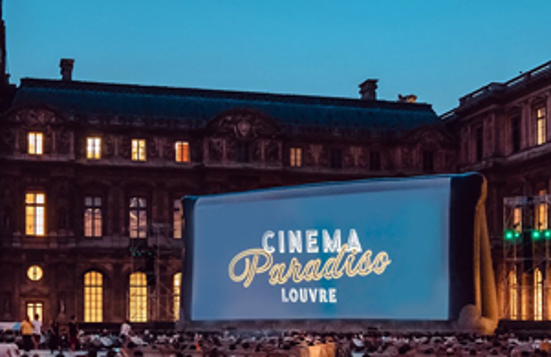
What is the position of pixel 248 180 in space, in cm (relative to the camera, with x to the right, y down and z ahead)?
(-165, 12, 6111)

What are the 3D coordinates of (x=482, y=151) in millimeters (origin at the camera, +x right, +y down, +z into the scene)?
(12436, -1636, 61231)

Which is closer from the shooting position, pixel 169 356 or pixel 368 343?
pixel 169 356

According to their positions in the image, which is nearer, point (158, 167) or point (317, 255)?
point (317, 255)

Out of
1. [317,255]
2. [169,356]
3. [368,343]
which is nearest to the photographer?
[169,356]

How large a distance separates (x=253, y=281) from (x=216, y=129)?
29268 mm

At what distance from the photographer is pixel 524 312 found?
55.9m

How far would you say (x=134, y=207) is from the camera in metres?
60.1

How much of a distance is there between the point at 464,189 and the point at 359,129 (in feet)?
115

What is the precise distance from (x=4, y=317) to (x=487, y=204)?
2819 cm

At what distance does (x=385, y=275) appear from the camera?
98.2 ft

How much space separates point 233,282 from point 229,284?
0.49ft

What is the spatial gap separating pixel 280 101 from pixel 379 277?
36420 mm

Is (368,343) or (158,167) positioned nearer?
(368,343)

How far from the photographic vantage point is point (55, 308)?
186 feet

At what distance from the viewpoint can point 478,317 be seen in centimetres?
2892

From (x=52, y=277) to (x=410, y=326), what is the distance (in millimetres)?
31977

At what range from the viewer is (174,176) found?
60434 mm

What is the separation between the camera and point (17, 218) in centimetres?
5704

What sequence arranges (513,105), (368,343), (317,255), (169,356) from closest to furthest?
(169,356)
(317,255)
(368,343)
(513,105)

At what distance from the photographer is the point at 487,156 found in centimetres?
5971

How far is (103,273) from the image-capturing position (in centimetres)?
5872

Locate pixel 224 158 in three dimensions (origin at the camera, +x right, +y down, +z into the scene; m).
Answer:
(-3.06, -1.19, 60.78)
